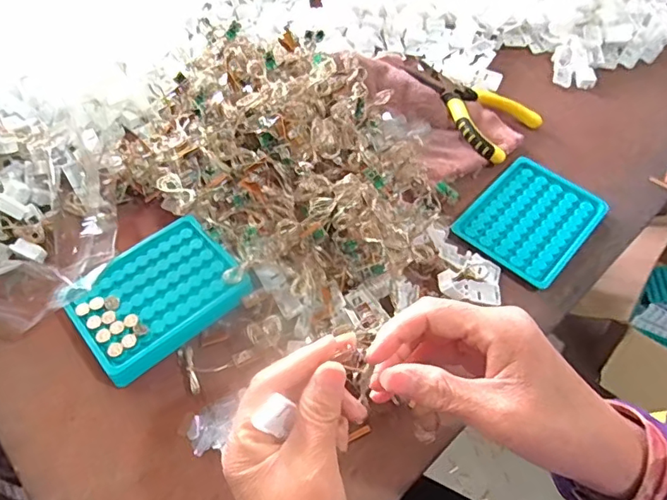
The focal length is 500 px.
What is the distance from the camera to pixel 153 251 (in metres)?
0.43

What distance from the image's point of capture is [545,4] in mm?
677

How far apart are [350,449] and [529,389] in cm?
16.5

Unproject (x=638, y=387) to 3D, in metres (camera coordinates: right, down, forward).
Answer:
(0.582, 0.265, 1.040)

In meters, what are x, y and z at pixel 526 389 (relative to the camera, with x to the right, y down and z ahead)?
(0.088, 0.064, 0.244)

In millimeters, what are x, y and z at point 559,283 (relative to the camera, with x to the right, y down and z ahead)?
(197, 30, 468)

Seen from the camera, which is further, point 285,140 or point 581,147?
point 581,147

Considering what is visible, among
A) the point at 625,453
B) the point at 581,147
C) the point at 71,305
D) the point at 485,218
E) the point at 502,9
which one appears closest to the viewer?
the point at 625,453

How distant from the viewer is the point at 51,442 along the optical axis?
350mm

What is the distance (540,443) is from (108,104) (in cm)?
51.0

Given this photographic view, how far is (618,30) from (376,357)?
614mm

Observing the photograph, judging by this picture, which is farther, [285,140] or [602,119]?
[602,119]

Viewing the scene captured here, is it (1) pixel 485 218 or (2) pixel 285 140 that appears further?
(1) pixel 485 218

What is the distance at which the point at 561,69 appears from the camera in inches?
25.23

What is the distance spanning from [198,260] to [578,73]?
1.674ft

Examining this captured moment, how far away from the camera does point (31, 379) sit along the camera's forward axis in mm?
376

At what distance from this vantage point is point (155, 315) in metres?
0.39

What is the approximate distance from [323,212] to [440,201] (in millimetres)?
147

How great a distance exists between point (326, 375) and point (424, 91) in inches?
15.94

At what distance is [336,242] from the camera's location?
0.42 metres

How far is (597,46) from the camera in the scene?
0.65 meters

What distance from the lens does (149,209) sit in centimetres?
48.0

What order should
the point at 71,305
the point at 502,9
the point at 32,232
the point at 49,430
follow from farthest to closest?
1. the point at 502,9
2. the point at 32,232
3. the point at 71,305
4. the point at 49,430
